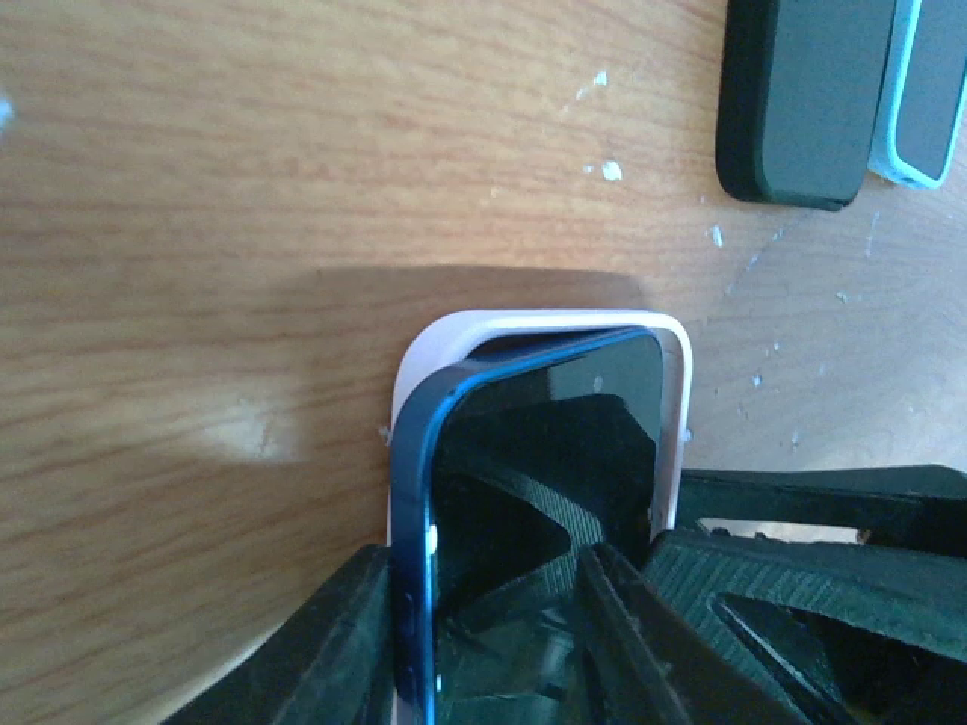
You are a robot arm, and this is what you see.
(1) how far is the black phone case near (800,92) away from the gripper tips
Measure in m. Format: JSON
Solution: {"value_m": 0.143}
